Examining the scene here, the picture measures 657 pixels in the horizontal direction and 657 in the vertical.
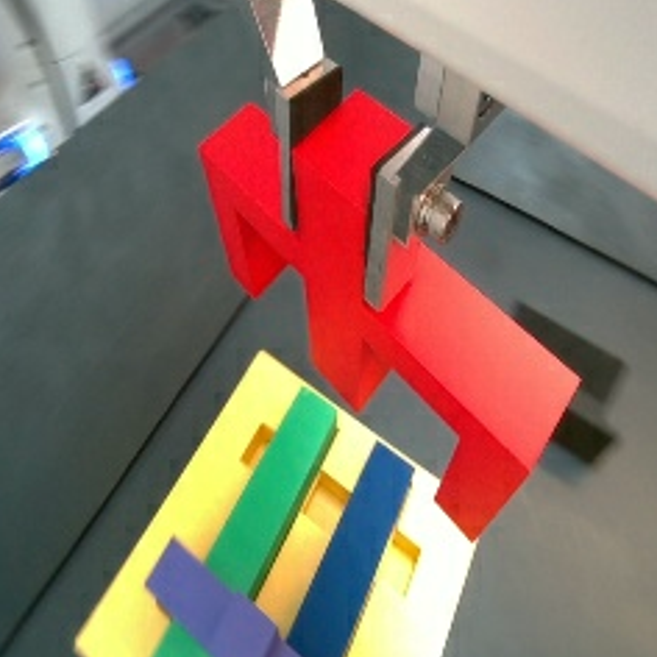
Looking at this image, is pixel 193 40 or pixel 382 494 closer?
pixel 382 494

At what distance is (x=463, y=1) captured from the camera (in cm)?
6.5

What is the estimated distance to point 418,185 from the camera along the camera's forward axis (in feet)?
0.36

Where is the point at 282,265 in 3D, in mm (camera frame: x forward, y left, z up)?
(254, 27, 27)

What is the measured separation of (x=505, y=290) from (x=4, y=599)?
56.0 cm

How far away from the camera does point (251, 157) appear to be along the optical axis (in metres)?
0.19

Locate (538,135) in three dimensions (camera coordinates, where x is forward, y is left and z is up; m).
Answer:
(0.582, -0.279, 0.193)

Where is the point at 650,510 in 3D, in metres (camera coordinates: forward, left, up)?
(0.424, -0.309, -0.132)

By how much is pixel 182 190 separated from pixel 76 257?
0.396 feet

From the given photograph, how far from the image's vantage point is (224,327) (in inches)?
19.51

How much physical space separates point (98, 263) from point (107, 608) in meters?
0.23

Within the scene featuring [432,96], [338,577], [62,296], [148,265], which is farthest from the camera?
[148,265]

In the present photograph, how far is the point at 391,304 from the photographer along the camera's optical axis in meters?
0.15

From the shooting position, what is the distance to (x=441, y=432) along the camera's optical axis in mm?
454

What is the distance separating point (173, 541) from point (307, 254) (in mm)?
216

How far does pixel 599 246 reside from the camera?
56.8cm

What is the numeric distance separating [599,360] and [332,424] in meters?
0.30

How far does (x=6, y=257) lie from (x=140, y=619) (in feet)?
0.82

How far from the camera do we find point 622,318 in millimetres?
527

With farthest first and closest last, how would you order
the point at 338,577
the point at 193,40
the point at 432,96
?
the point at 193,40, the point at 338,577, the point at 432,96

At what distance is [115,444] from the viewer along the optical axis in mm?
412

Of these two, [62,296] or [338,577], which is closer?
[338,577]

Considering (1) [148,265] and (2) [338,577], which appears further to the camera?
(1) [148,265]
